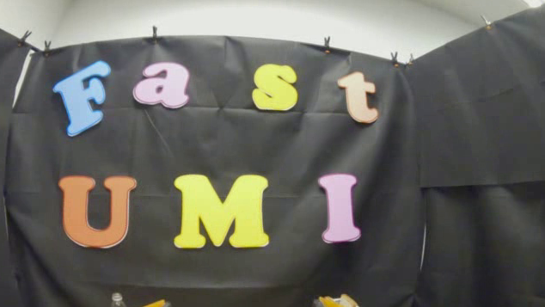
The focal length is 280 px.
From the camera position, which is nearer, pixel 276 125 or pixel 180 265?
pixel 180 265

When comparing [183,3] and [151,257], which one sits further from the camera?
[183,3]

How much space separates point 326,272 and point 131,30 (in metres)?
1.592

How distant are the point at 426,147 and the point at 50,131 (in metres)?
1.686

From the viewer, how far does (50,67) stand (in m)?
0.868

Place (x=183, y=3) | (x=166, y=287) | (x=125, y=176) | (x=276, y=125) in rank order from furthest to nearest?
(x=183, y=3), (x=276, y=125), (x=125, y=176), (x=166, y=287)

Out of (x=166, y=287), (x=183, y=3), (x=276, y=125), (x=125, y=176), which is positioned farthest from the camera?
(x=183, y=3)

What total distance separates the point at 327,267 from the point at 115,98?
1.168 meters

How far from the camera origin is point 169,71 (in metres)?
1.103

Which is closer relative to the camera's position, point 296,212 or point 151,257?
point 151,257

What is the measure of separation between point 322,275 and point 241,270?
329 millimetres

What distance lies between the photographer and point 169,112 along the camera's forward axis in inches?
41.50

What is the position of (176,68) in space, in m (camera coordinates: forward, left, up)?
(1.117, 0.403, 0.439)

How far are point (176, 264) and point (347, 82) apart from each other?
1.214 metres

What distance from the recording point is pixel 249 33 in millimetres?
1392

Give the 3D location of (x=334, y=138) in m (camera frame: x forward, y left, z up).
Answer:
(1.206, -0.276, 0.083)

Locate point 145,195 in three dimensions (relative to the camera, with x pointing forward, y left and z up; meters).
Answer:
(0.931, 0.465, -0.166)

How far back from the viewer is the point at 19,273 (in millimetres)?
593

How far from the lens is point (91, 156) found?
89.5 cm

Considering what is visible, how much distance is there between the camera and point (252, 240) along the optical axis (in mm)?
980

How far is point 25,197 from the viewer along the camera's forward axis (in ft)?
2.303

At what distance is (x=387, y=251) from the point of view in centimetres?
107.8

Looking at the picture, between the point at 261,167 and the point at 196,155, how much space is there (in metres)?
0.262
